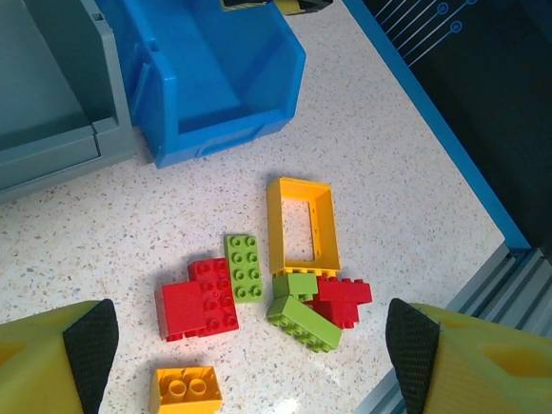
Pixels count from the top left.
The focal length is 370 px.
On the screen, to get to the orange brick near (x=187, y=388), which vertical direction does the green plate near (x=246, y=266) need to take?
Down
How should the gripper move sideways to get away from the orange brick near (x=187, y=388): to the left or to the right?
Right
